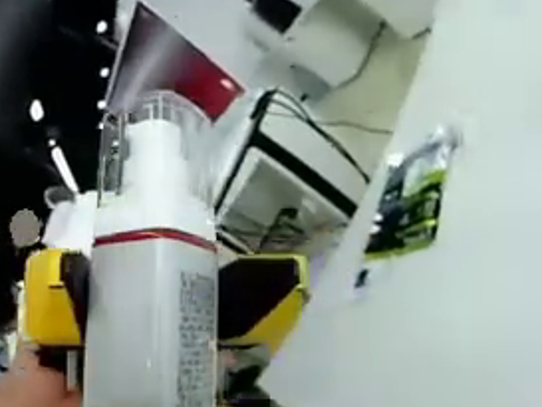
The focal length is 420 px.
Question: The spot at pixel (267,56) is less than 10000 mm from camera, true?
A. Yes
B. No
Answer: A. Yes

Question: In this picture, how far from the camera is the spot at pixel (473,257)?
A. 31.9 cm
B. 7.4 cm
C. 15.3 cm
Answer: A. 31.9 cm

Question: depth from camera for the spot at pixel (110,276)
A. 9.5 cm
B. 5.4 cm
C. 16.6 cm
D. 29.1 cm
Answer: A. 9.5 cm

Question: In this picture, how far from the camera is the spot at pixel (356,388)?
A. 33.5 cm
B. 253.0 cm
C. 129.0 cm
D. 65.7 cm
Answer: A. 33.5 cm

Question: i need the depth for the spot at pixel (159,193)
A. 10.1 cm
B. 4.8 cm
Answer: A. 10.1 cm

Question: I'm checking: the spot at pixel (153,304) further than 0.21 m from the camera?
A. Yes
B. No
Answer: B. No

